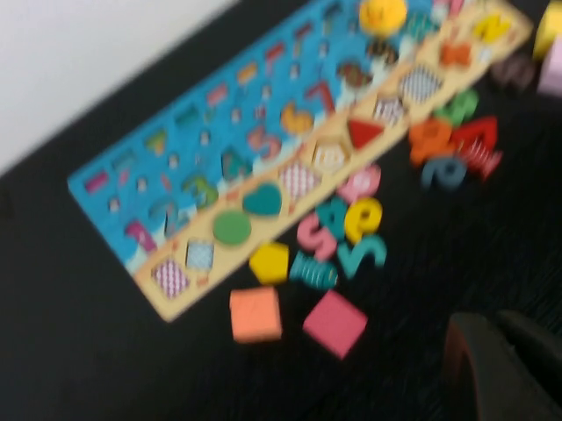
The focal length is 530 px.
Does the width of the small flat yellow pentagon exceed 0.05 m? Write 1 for yes and 0 for no.

0

Camera-to-small flat yellow pentagon range (meters)? Digits only.

0.472

depth of the board
[meters] Digits only.

0.518

